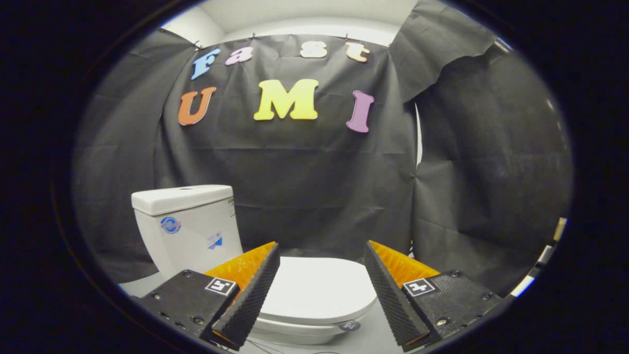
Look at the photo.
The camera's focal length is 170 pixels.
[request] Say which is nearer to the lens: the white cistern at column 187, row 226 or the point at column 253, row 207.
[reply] The white cistern at column 187, row 226 is in front.
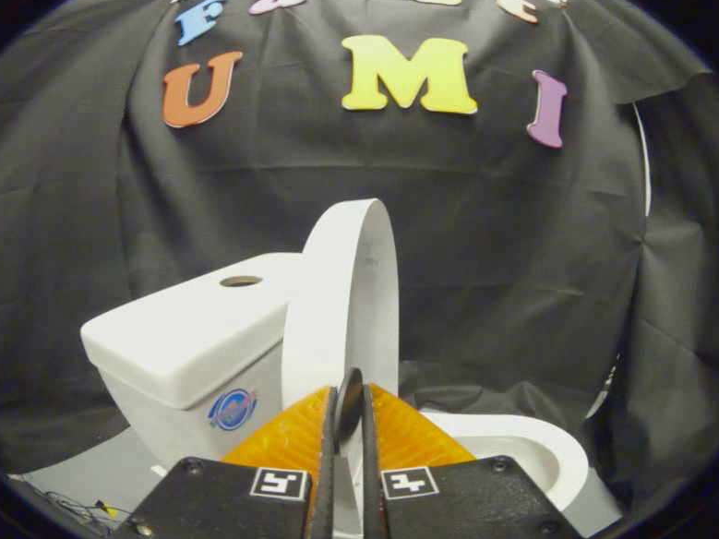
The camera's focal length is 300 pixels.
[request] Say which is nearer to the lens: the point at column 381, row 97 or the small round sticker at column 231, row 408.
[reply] The small round sticker at column 231, row 408 is in front.
